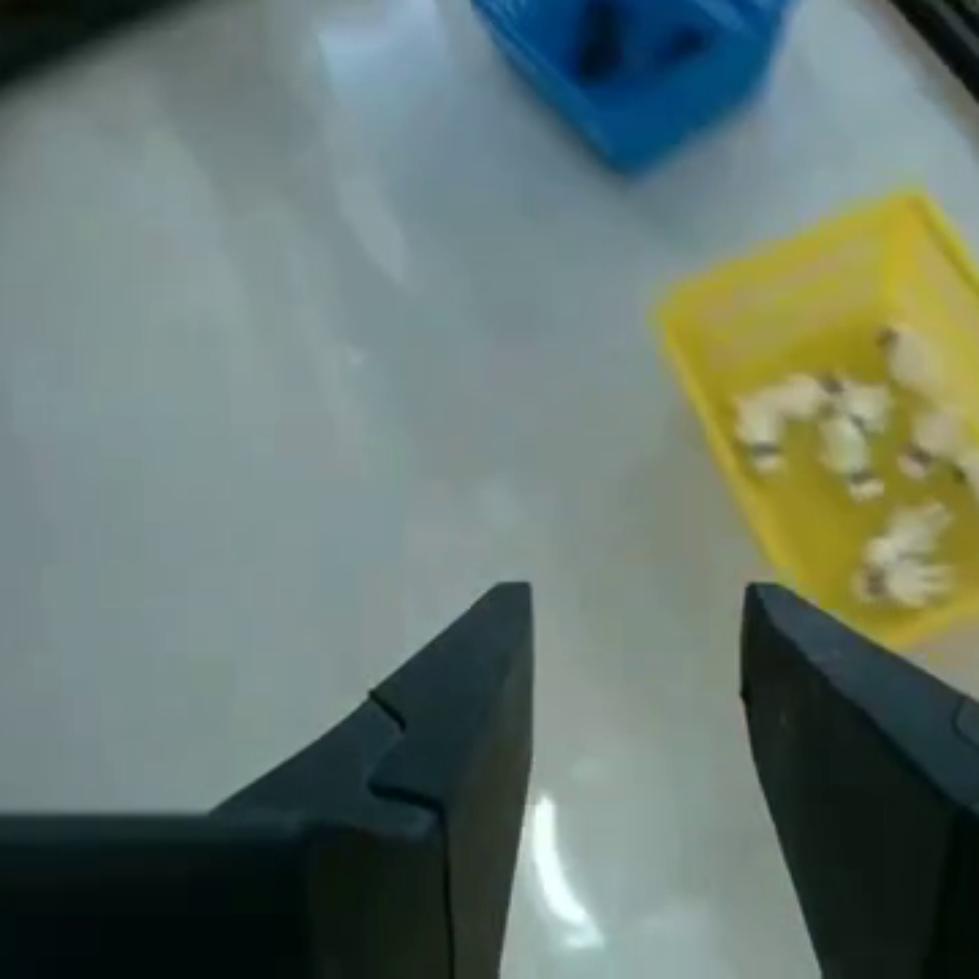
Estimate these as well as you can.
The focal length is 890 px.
the yellow basket at (781, 314) lateral position vs fingertips: Right: 72 millimeters.
the yellow basket at (781, 314) z distance from camera: 357 millimeters.
Euclidean distance to the blue basket at (643, 107) from fingertips: 331 millimeters.
